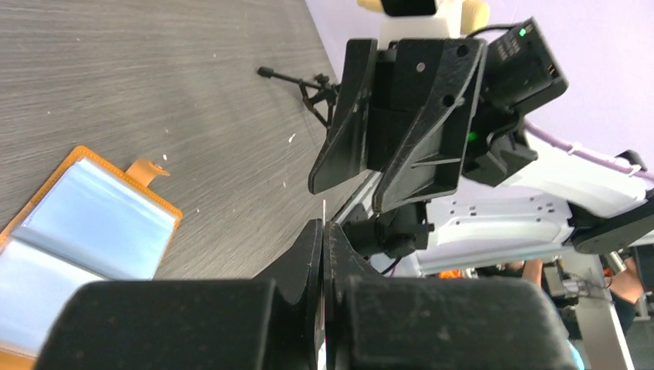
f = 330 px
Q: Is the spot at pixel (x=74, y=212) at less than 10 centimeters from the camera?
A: nope
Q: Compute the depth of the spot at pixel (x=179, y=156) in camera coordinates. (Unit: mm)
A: around 342 millimeters
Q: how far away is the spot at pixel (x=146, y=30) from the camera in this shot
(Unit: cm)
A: around 34.8 centimeters
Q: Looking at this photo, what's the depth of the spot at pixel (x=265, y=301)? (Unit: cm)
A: around 3.4 centimeters
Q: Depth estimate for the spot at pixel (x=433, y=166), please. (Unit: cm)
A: around 22.9 centimeters
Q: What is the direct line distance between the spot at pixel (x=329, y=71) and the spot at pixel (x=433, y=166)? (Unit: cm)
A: around 56.6 centimeters
